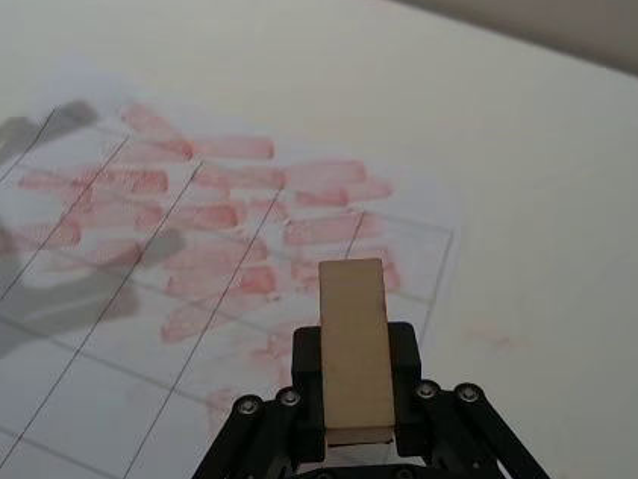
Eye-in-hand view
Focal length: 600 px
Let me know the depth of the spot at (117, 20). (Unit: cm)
34.3 cm

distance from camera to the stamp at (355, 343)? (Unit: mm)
158 mm

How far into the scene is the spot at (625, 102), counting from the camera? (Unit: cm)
32.6 cm

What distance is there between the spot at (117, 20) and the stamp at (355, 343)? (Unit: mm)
273 mm

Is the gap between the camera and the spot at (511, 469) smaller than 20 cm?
Yep

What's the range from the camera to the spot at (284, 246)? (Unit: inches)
10.7 in

